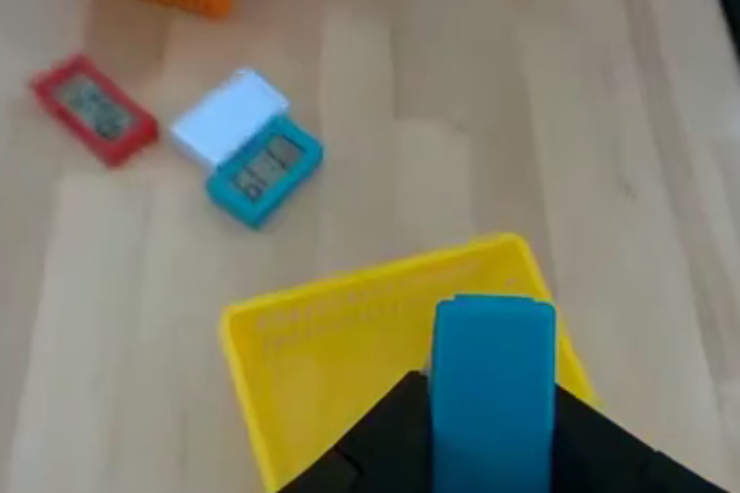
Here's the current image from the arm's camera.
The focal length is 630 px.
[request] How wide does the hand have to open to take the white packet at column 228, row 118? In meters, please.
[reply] It's about 0.038 meters across.
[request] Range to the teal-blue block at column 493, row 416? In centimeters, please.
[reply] About 8.2 centimeters.
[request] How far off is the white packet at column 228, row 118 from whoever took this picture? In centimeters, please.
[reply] Maybe 35.6 centimeters.
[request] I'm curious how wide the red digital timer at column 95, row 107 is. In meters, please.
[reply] Maybe 0.036 meters.
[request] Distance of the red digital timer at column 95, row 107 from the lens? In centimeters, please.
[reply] I'd say 34.4 centimeters.
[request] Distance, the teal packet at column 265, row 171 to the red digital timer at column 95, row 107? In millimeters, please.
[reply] Approximately 99 millimeters.
